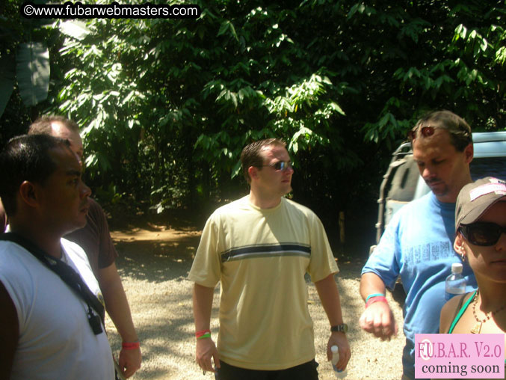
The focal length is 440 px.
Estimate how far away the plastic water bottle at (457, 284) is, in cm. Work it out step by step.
Endpoints: (455, 262), (455, 295)
Physical size ~ 14.0 cm
Apparent size = 295 - 262 = 33 px
Depth = focal length * physical size / apparent size = 440 * 14.0 / 33 = 186.7 cm
